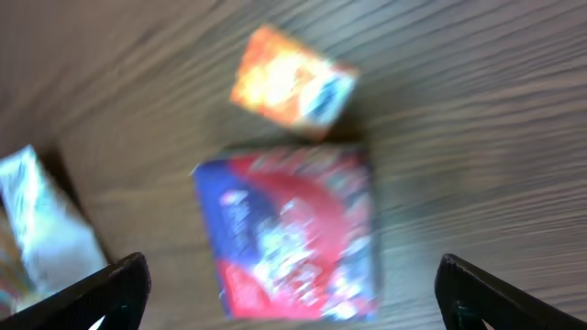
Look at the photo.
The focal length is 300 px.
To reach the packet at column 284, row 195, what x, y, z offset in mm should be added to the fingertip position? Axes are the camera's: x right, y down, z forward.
[-4, -15, 95]
